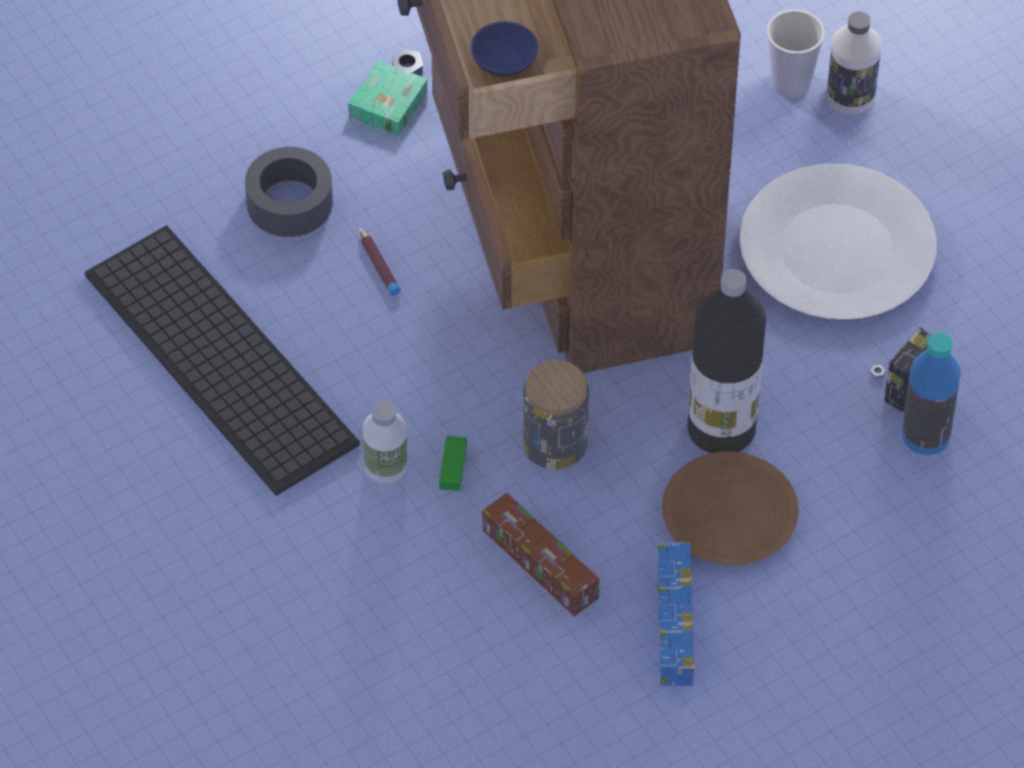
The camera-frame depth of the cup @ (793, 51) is 17.7 ft.
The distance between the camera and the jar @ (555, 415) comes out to 16.5 ft.
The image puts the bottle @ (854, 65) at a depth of 17.6 ft.
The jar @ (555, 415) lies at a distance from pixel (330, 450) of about 1.0 ft.
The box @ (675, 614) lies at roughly 16.2 ft from the camera.
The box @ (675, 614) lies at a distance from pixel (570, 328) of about 1.4 ft.
